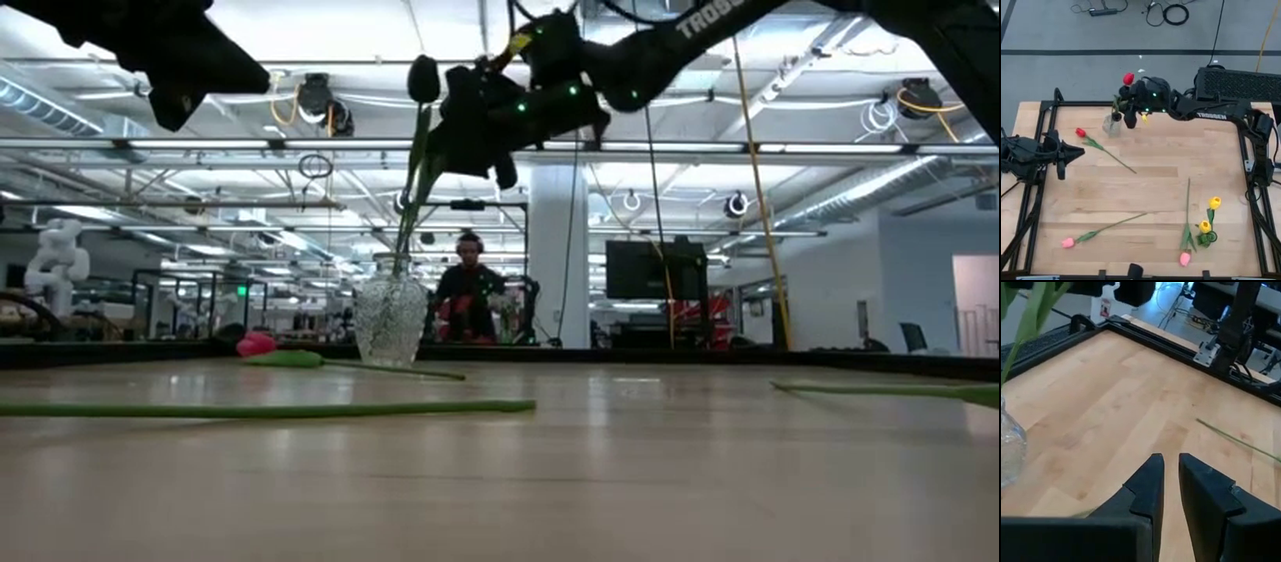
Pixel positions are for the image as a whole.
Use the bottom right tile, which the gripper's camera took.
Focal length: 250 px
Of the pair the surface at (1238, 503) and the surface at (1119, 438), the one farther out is the surface at (1119, 438).
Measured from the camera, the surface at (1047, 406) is 45.8 cm away.
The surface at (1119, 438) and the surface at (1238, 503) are 39.0 cm apart.
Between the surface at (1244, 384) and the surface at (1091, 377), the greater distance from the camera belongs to the surface at (1244, 384).
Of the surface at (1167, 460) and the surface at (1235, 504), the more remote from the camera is the surface at (1167, 460).
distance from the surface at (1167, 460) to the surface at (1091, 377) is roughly 26.0 cm
